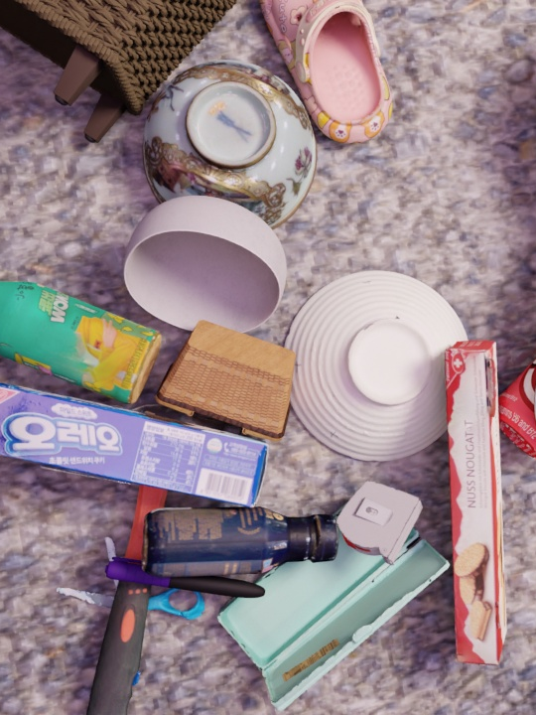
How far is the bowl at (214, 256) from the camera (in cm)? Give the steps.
Edges: (123, 265), (286, 264)
Physical span across the view ≈ 13.7 cm
Span in pixels = √((286 − 123)² + (265 − 264)²) = 163 px
Focal length ≈ 910 px
Depth = focal length × physical span ÷ span in pixels = 910 × 13.7 ÷ 163 = 76.5 cm
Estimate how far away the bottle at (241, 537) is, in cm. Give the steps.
Edges: (143, 541), (339, 538)
Physical span across the view ≈ 16.3 cm
Span in pixels = √((339 − 143)² + (541 − 538)²) = 196 px
Depth = focal length × physical span ÷ span in pixels = 910 × 16.3 ÷ 196 = 75.7 cm
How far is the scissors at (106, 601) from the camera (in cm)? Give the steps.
Edges: (106, 537), (193, 619)
Physical span across the view ≈ 10.4 cm
Span in pixels = √((193 − 106)² + (619 − 537)²) = 120 px
Depth = focal length × physical span ÷ span in pixels = 910 × 10.4 ÷ 120 = 78.9 cm
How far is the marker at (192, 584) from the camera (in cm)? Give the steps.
Edges: (106, 567), (264, 593)
Physical span across the view ≈ 13.5 cm
Span in pixels = √((264 − 106)² + (593 − 567)²) = 160 px
Depth = focal length × physical span ÷ span in pixels = 910 × 13.5 ÷ 160 = 76.8 cm
